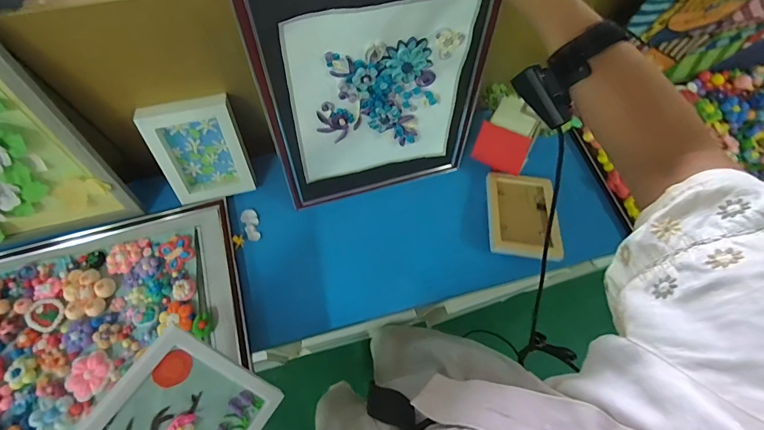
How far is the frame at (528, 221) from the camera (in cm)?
66.1
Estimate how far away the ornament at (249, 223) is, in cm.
66.5
